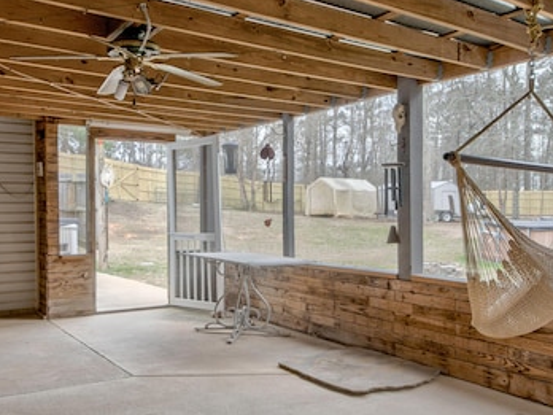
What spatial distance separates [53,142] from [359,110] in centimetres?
344

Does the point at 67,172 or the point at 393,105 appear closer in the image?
the point at 393,105

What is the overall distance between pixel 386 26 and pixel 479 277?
5.48 ft

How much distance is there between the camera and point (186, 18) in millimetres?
3222

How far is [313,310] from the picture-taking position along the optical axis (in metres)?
5.46

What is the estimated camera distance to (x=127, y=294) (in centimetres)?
775

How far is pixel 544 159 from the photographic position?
4117mm

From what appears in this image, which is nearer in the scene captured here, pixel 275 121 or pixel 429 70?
pixel 429 70

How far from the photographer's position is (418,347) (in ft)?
14.3

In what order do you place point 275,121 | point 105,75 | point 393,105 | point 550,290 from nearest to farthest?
point 550,290 < point 105,75 < point 393,105 < point 275,121

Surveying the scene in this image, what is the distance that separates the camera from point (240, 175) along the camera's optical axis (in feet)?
22.3

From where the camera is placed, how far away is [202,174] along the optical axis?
6901 millimetres

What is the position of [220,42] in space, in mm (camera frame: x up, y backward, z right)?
(1137, -3890, -395)

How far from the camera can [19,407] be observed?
331 centimetres

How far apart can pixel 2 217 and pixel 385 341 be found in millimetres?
4463

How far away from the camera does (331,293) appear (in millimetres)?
5240

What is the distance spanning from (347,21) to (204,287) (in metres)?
4.28

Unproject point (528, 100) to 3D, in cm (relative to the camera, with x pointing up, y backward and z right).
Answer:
(78, -426, 186)

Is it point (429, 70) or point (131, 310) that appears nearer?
point (429, 70)

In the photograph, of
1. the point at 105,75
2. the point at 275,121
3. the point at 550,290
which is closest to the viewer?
the point at 550,290

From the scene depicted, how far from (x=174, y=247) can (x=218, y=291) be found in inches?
31.8

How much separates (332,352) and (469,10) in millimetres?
2818

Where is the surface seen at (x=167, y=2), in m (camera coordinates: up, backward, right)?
(1.15, -3.16, -0.62)
